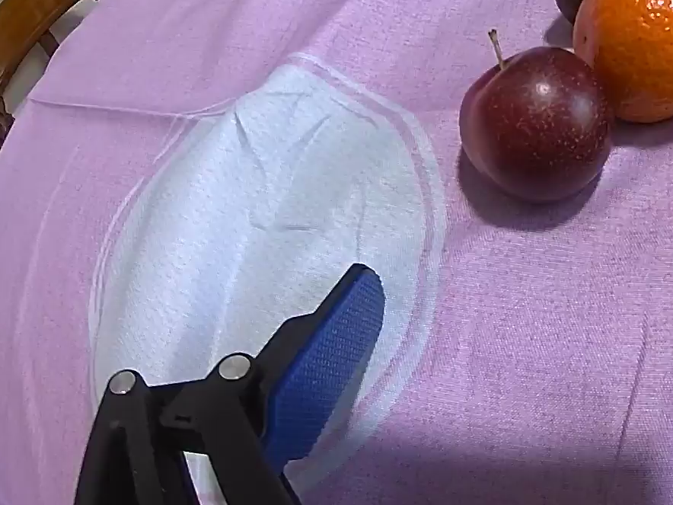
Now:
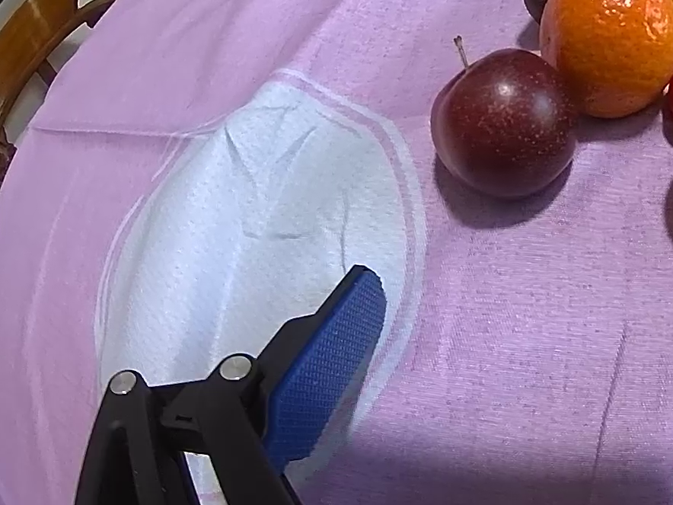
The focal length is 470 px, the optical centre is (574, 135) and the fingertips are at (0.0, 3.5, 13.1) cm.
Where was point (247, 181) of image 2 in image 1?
[255, 169]
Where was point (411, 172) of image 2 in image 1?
[433, 169]
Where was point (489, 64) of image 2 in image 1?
[527, 62]
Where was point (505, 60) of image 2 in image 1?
[545, 59]
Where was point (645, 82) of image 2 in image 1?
out of view
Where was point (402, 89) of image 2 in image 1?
[422, 81]
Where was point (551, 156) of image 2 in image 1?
[588, 161]
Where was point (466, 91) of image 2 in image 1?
[503, 89]
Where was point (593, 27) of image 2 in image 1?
[636, 30]
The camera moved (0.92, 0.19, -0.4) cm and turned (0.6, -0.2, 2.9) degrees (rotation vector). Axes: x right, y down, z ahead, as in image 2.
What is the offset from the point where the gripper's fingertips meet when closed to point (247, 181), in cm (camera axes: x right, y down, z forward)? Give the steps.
Same point in image 1: (255, 169)
Lens distortion: too large to triangulate
Depth by eye ≈ 13.3 cm
Right of the camera ≈ -11.3 cm
Down from the camera ≈ 1.6 cm
From the fingertips = (right, down, depth) − fingertips = (-11.3, 1.6, 13.3) − (0.0, 3.5, 13.1) = (-11.3, -1.9, 0.2) cm
Between the fingers? no
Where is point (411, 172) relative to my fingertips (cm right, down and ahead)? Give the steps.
Same point in image 1: (433, 169)
Lens distortion: too large to triangulate
Depth by eye ≈ 14.1 cm
Right of the camera ≈ -5.1 cm
Down from the camera ≈ 1.1 cm
From the fingertips = (right, down, depth) − fingertips = (-5.1, 1.1, 14.1) − (0.0, 3.5, 13.1) = (-5.1, -2.4, 1.0) cm
Between the fingers? no
